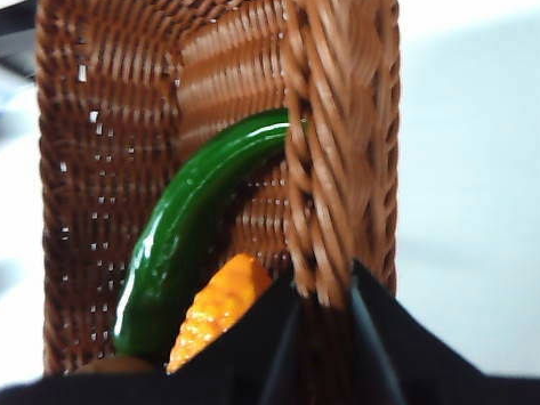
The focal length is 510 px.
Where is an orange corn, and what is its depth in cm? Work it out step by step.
Position in the image: (219, 308)
Endpoints: (169, 360), (259, 262)
Span in pixels = √((259 - 169)² + (360 - 262)²) = 133 px
True span ≈ 4.7 cm
Distance = focal length × true span / span in pixels = 510 × 4.7 / 133 = 18.0 cm
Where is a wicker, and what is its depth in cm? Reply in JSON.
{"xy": [322, 298], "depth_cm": 11.1}
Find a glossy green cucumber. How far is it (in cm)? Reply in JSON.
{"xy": [185, 235], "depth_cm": 20.9}
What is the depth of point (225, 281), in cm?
19.1
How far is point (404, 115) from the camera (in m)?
0.395
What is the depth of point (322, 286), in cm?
11.1
